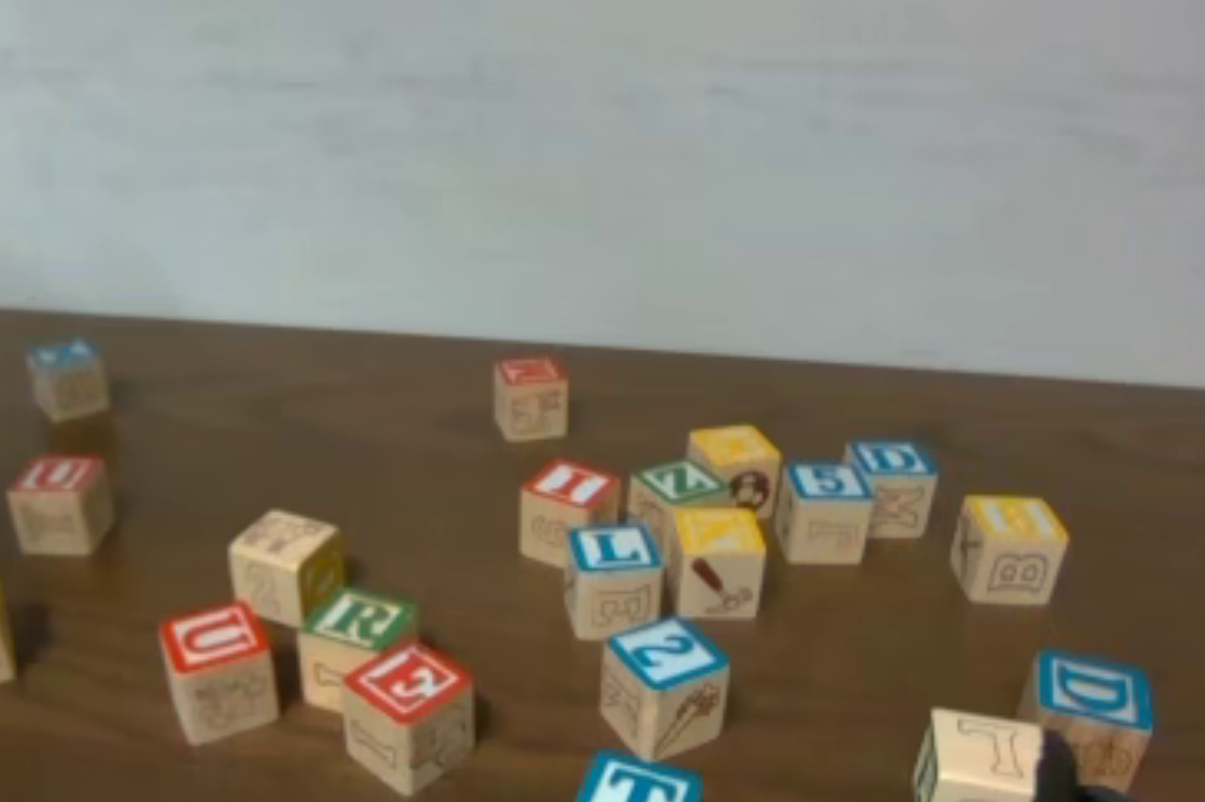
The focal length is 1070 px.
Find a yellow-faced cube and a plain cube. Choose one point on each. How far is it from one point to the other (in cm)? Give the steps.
Yellow-faced cube: at (1008, 533), depth ≈ 39.6 cm
Plain cube: at (978, 754), depth ≈ 29.8 cm
Offset in the image plane ≈ 8.3 cm
Depth offset = 39.6 - 29.8 = 9.8 cm
Total distance = √(offset in the image plane² + depth offset²) = √(8.3² + 9.8²) = 12.8 cm
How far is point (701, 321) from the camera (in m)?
0.603
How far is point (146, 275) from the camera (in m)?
0.651
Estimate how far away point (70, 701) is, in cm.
36.4
